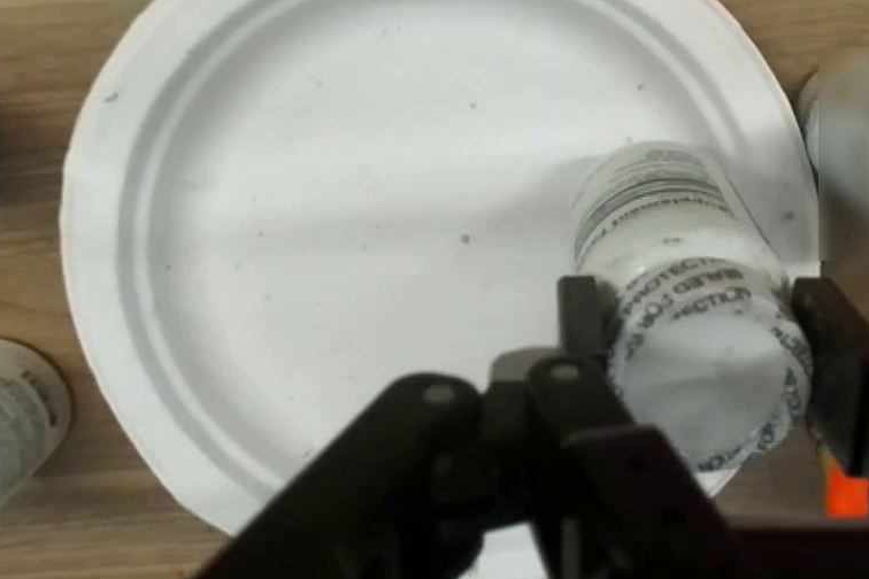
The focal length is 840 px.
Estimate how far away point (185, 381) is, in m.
0.26
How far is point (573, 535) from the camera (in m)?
0.10
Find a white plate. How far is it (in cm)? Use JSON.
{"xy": [370, 87], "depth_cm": 24.6}
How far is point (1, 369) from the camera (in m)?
0.25
